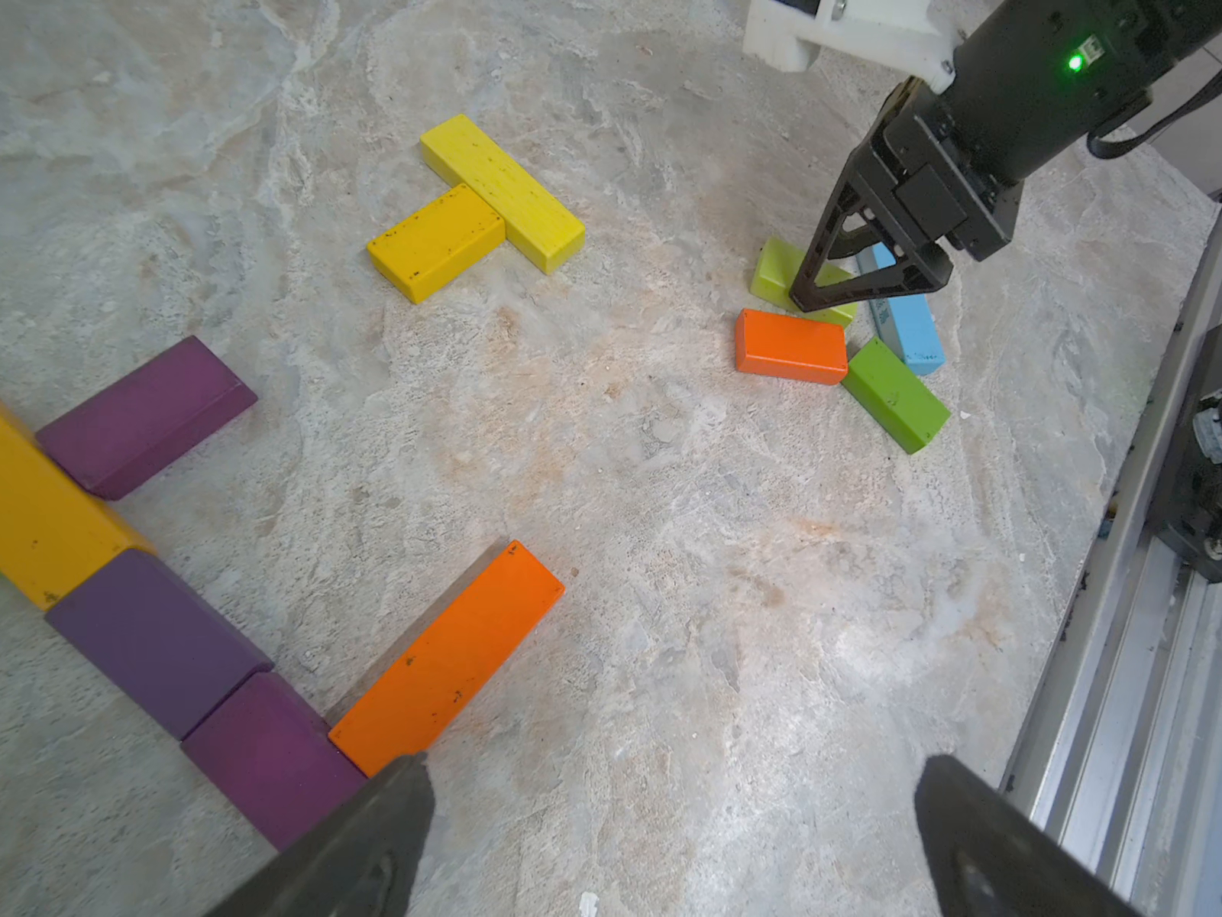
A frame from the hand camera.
What would the dark green block at x=897, y=393 measure tip to tip? No need to be exact. Don't use digits. Answer: fifty-nine millimetres
Would a 10 millimetres slot accommodate the long orange block at x=449, y=659 widthwise? (Y/N) Answer: N
How far would I have to move to get from the light blue block at x=910, y=326 to the long orange block at x=449, y=659 in a straight line? No need to be exact. Don't use digits. Answer: two hundred eighty-three millimetres
The dark green block at x=897, y=393 width? No need to be exact. Don't use digits. Answer: thirty-three millimetres
